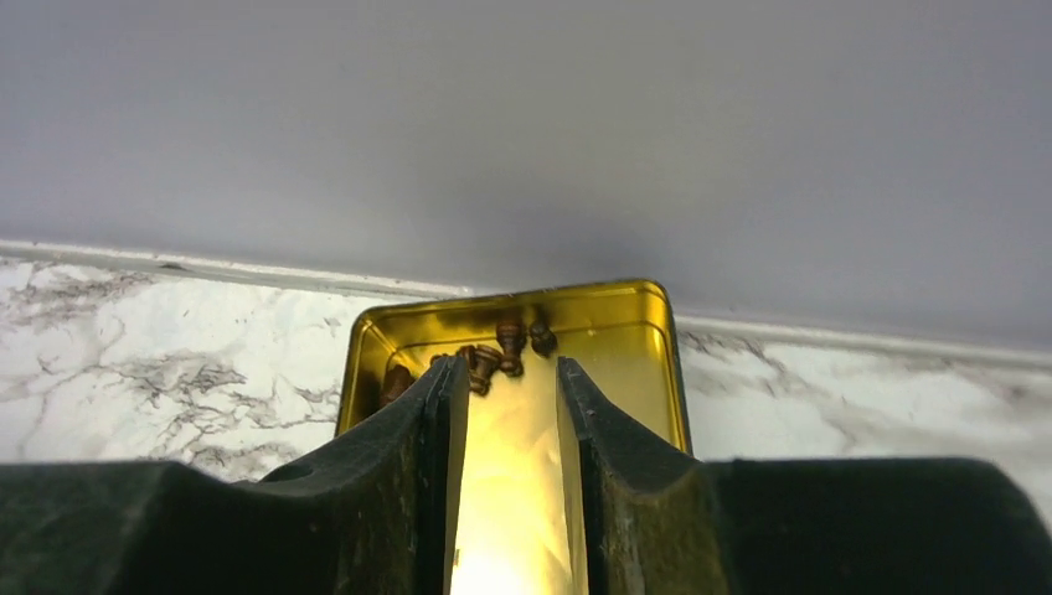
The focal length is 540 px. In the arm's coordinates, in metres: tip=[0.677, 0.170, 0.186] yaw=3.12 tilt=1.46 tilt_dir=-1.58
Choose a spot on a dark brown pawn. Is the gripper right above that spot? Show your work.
Dark brown pawn: pixel (509, 329)
Where the gripper would land: (574, 503)
Gap right in the picture: about -0.031 m
Gap up in the picture: about 0.094 m
Picture right, in the arm's axes = (cos(yaw), sin(yaw)) = (cos(3.12), sin(3.12)) = (-1.000, 0.022)
Picture up, in the arm's axes = (-sin(yaw), cos(yaw)) = (-0.022, -1.000)
Move = gap right * picture right + gap up * picture up = -0.031 * (-1.000, 0.022) + 0.094 * (-0.022, -1.000) = (0.029, -0.095) m
Target = tip + move = (0.677, 0.170) + (0.029, -0.095) = (0.706, 0.075) m
Length of the move = sqrt(0.029^2 + (-0.095)^2) = 0.099 m
Lined up (within 0.02 m)? 0.099 >= 0.02, so no
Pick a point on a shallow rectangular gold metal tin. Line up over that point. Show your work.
Shallow rectangular gold metal tin: pixel (608, 319)
Where the gripper would land: (574, 503)
Gap right in the picture: about 0.027 m
Gap up in the picture: about 0.098 m
Picture right, in the arm's axes = (cos(yaw), sin(yaw)) = (cos(3.12), sin(3.12)) = (-1.000, 0.022)
Picture up, in the arm's axes = (-sin(yaw), cos(yaw)) = (-0.022, -1.000)
Move = gap right * picture right + gap up * picture up = 0.027 * (-1.000, 0.022) + 0.098 * (-0.022, -1.000) = (-0.029, -0.097) m
Target = tip + move = (0.677, 0.170) + (-0.029, -0.097) = (0.648, 0.073) m
Length of the move = sqrt((-0.029)^2 + (-0.097)^2) = 0.101 m
Lined up before moving (within 0.02 m)? 0.101 >= 0.02, so no
